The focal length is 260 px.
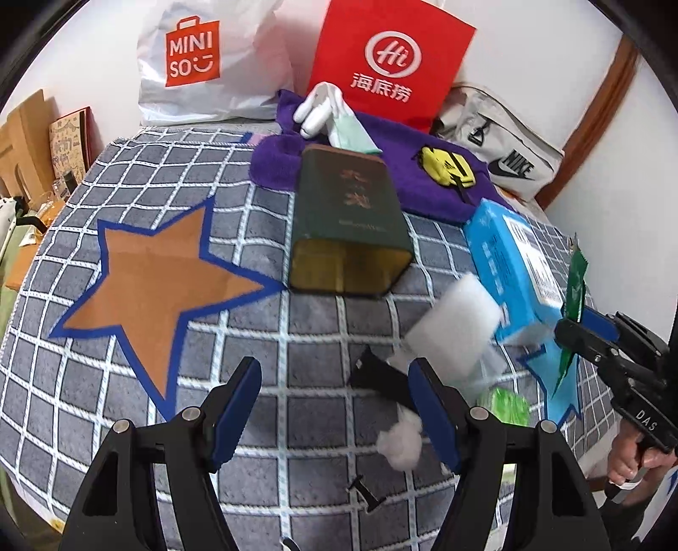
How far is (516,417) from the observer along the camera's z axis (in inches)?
6.23

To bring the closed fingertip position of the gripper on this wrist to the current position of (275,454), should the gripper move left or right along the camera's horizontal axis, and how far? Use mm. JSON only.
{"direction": "left", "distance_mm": 35}

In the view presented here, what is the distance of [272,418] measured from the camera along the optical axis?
14.3 centimetres

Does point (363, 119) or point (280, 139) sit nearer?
point (280, 139)

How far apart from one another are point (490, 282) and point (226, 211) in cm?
27.3

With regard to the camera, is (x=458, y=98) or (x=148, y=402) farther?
(x=458, y=98)

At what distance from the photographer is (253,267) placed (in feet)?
0.638

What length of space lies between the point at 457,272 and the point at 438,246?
3.5cm

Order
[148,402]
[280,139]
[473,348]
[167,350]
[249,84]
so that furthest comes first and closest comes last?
1. [249,84]
2. [280,139]
3. [473,348]
4. [167,350]
5. [148,402]

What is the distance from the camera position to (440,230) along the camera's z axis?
284mm

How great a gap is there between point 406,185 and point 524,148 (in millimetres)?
377

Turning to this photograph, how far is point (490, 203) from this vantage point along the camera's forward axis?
25.0 centimetres

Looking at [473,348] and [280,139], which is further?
[280,139]

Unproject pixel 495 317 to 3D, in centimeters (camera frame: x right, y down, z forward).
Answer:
(13.3, 1.9, 18.5)

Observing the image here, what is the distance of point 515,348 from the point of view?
0.735 ft

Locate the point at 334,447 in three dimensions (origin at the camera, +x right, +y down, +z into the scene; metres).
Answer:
(0.000, 0.095, 0.142)

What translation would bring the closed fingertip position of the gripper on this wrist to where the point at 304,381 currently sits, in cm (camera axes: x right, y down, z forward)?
(-1.9, 2.1, 3.0)

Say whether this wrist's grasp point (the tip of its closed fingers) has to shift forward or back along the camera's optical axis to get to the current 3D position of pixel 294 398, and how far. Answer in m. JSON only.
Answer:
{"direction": "forward", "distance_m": 0.022}

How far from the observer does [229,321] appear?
16.9 centimetres

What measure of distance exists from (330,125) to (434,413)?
33.8 centimetres

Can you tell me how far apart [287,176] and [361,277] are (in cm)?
13.4

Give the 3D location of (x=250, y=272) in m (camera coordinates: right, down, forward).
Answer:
(-0.065, -0.017, 0.192)

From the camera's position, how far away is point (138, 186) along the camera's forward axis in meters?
0.208

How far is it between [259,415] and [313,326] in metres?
0.073

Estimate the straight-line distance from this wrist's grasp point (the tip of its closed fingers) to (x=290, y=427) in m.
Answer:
0.055

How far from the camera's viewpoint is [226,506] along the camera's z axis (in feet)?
0.346

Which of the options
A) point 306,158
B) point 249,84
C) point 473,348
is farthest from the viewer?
point 249,84
